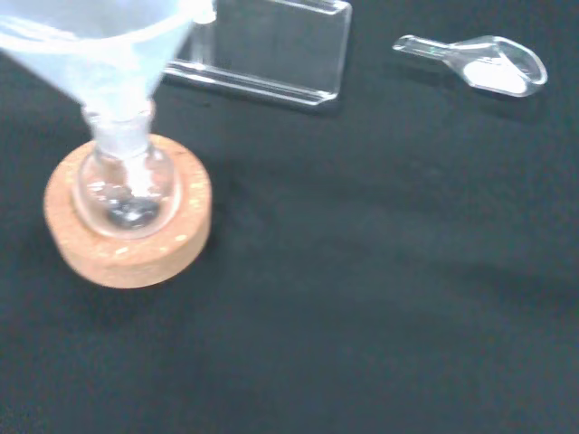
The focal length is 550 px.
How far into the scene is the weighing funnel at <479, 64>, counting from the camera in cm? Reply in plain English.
Approximately 39.8 centimeters.

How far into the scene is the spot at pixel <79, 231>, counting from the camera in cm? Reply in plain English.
Approximately 26.6 centimeters.

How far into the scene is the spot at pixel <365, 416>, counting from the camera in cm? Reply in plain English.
Approximately 26.9 centimeters.

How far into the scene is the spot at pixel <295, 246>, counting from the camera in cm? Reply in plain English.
Approximately 31.3 centimeters.

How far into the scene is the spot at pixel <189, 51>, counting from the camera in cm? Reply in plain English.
Approximately 37.9 centimeters.

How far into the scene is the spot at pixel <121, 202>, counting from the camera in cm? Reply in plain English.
Approximately 26.1 centimeters.

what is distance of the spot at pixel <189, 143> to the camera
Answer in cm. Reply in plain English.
I'd say 34.0 centimeters.

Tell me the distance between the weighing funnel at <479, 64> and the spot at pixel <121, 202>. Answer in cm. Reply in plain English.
That's roughly 27.4 centimeters.

